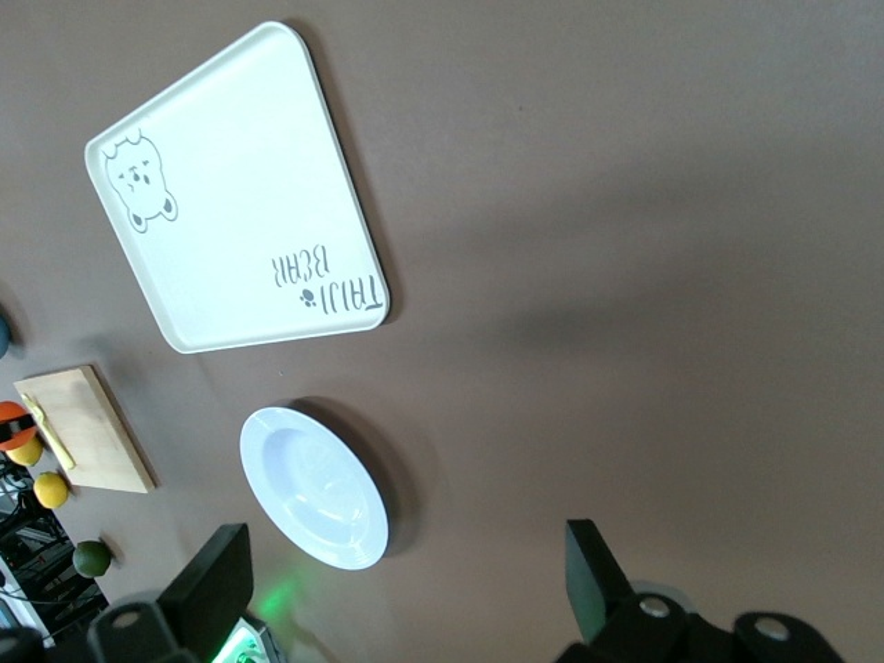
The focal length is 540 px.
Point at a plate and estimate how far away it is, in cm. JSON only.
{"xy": [314, 489], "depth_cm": 65.4}
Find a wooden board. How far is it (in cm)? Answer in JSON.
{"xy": [72, 399], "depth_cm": 92.9}
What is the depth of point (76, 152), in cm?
65.1
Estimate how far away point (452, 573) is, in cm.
59.2
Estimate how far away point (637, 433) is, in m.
0.409
